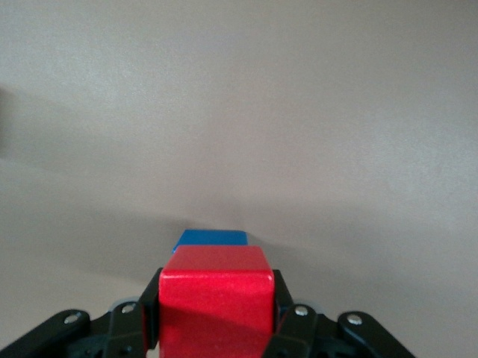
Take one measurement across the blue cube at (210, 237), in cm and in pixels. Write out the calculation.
Physical size ~ 5.2 cm
Edge pixels: (178, 241), (246, 233)
Apparent size = sqrt((246 - 178)**2 + (241 - 233)**2) = 68 px
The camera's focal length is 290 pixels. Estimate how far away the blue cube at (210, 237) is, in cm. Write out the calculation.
Distance = focal length * physical size / apparent size = 290 * 5.2 / 68 = 22.2 cm
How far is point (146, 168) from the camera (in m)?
0.223
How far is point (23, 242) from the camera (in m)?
0.226
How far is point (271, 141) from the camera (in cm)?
22.5
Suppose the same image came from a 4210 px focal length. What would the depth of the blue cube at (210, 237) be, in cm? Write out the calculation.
Distance = focal length * physical size / apparent size = 4210 * 5.2 / 68 = 321.9 cm
